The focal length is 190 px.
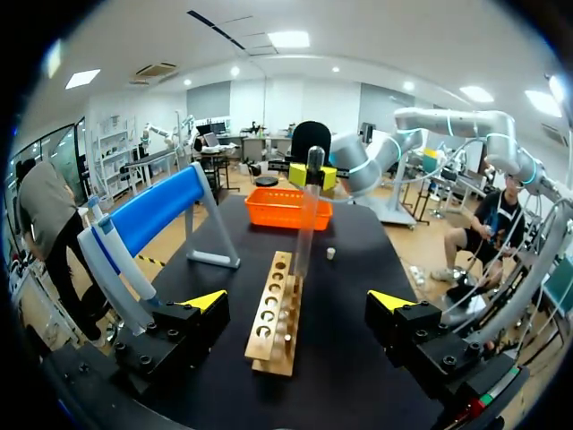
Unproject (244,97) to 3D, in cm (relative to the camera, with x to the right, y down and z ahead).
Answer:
(-145.5, -360.6, 437.0)

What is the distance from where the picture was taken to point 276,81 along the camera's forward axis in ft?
13.093

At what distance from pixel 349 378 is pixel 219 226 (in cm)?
41.9

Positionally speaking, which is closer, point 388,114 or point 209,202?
point 209,202

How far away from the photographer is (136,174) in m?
3.240

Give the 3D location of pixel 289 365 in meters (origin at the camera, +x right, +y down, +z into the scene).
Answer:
(-0.011, 0.238, 0.257)

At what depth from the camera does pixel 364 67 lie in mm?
2710

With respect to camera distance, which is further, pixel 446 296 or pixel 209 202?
pixel 446 296

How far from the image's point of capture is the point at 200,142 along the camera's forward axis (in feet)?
9.071

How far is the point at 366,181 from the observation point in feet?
1.476

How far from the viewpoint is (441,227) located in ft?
7.649

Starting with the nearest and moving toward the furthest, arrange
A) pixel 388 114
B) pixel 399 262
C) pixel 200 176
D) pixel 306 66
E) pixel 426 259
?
pixel 200 176, pixel 399 262, pixel 426 259, pixel 306 66, pixel 388 114

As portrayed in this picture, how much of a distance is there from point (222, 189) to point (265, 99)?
322.4cm

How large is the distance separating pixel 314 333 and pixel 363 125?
5438mm

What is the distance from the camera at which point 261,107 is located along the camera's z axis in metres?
4.526

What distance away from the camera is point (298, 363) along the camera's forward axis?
0.274 metres

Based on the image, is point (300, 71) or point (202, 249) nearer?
point (202, 249)

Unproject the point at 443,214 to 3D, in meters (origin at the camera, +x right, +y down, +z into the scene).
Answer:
(2.691, -0.183, 2.717)

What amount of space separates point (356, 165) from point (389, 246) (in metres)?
0.316

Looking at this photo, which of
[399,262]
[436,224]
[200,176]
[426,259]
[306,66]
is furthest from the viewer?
[306,66]

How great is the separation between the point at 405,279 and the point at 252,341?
1.415 feet

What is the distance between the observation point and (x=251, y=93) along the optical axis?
14.128ft

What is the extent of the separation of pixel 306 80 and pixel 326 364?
5.513 meters
